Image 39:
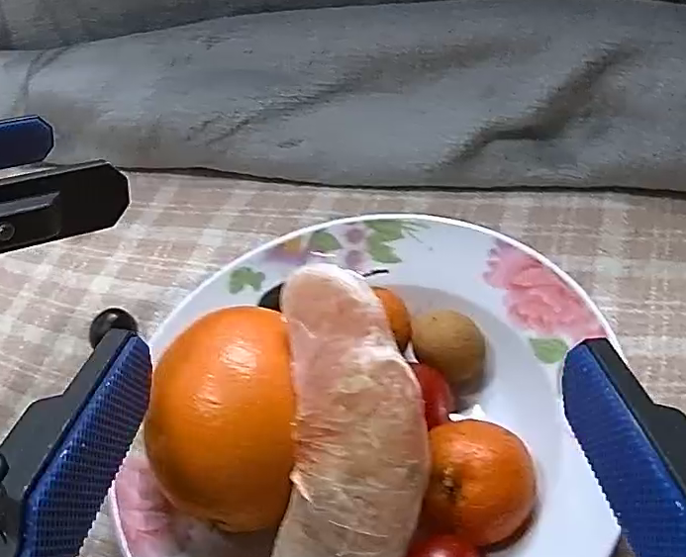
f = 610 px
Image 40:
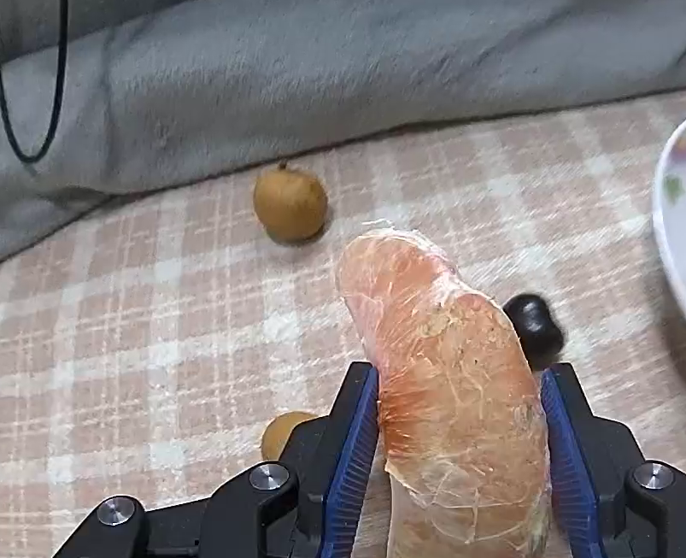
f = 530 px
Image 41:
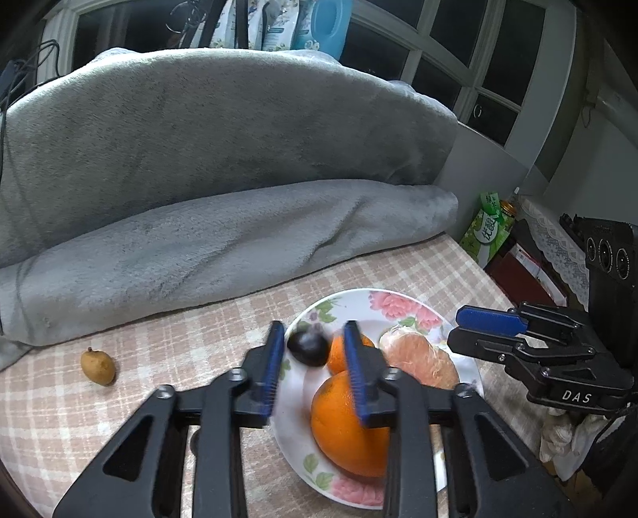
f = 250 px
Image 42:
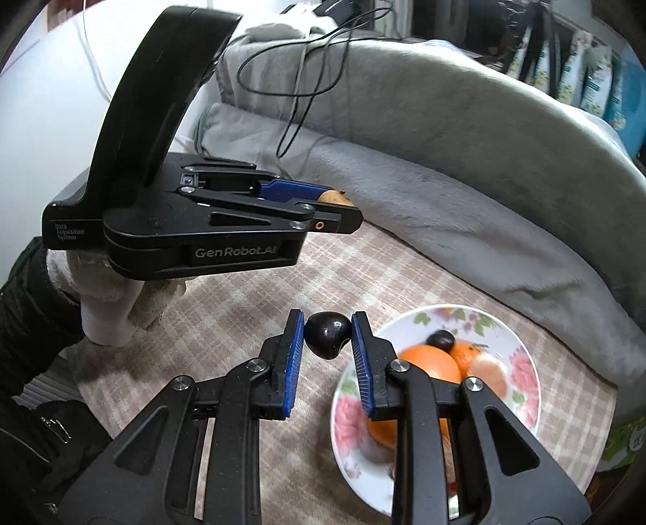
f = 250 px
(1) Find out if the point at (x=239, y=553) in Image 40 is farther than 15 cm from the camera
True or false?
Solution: False.
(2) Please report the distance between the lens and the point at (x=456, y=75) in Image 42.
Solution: The point at (x=456, y=75) in Image 42 lies at roughly 16.0 cm from the camera.
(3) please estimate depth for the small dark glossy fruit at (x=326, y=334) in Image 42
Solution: The small dark glossy fruit at (x=326, y=334) in Image 42 lies at roughly 11.6 cm from the camera.
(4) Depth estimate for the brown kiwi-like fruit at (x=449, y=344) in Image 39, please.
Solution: Measured from the camera, the brown kiwi-like fruit at (x=449, y=344) in Image 39 is 20.8 cm away.
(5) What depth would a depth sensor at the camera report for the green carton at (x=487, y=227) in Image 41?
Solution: From where the picture was taken, the green carton at (x=487, y=227) in Image 41 is about 56.5 cm away.
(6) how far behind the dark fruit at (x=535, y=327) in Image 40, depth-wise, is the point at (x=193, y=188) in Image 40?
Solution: The offset in depth of the point at (x=193, y=188) in Image 40 relative to the dark fruit at (x=535, y=327) in Image 40 is 7.8 cm.
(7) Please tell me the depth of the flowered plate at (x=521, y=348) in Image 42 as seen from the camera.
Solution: The flowered plate at (x=521, y=348) in Image 42 lies at roughly 15.4 cm from the camera.
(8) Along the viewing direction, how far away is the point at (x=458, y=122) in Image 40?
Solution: Measured from the camera, the point at (x=458, y=122) in Image 40 is 23.9 cm away.
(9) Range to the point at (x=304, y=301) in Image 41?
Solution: From the lens, the point at (x=304, y=301) in Image 41 is about 22.8 cm away.
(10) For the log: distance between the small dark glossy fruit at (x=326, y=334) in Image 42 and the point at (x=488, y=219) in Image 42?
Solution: The 3D distance between the small dark glossy fruit at (x=326, y=334) in Image 42 and the point at (x=488, y=219) in Image 42 comes to 20.2 cm.
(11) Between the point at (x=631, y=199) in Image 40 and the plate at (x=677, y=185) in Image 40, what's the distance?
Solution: The point at (x=631, y=199) in Image 40 and the plate at (x=677, y=185) in Image 40 sit about 3.5 cm from each other.
